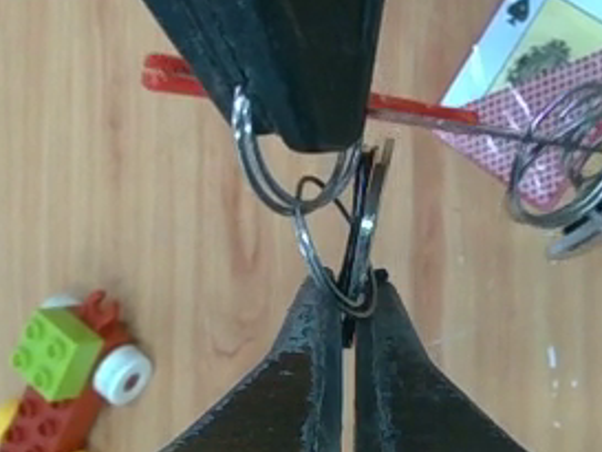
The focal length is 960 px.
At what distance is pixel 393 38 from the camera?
1.358ft

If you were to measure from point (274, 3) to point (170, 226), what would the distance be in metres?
0.39

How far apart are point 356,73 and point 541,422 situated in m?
0.30

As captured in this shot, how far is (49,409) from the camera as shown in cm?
47.8

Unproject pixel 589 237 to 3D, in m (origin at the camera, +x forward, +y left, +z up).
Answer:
(0.362, -0.112, -0.004)

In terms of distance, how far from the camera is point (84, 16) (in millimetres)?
508

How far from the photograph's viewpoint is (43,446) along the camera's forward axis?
480mm

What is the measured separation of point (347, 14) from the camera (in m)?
0.11

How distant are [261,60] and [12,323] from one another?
463 mm

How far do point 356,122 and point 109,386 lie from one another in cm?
37.2

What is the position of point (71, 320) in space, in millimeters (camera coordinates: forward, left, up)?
(463, 108, -45)

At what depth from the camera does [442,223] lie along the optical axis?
1.319 ft

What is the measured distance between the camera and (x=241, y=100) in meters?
0.11

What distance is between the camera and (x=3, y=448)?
0.49 metres

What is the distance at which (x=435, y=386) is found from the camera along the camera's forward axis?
101 millimetres

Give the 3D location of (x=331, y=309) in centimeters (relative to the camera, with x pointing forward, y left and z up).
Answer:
(12.9, -0.4, -1.1)

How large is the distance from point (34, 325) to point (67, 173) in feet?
0.31
